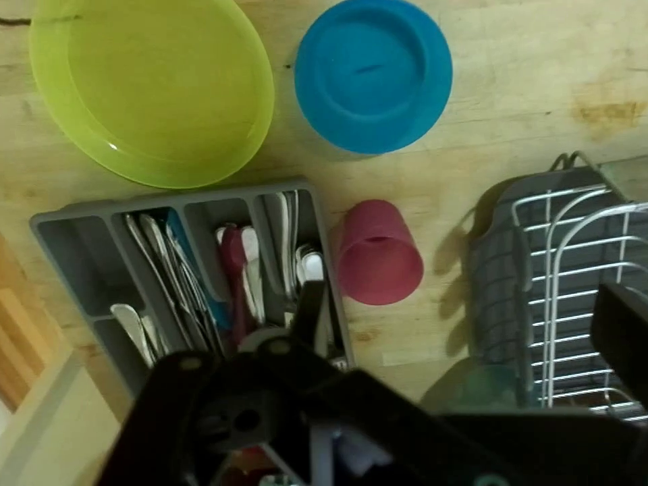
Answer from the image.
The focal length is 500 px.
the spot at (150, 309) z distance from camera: 20 in.
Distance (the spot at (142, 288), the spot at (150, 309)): 1 in.
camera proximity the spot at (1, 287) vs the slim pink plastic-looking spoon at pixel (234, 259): The slim pink plastic-looking spoon at pixel (234, 259).
